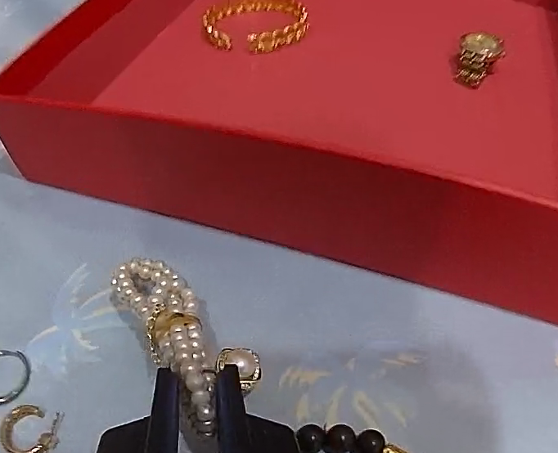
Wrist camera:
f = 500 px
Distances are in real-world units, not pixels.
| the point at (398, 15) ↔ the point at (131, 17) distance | 15 cm |
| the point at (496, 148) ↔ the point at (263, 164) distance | 11 cm |
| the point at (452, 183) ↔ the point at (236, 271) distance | 8 cm |
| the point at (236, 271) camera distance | 17 cm |
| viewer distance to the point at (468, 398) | 13 cm |
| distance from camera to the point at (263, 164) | 14 cm |
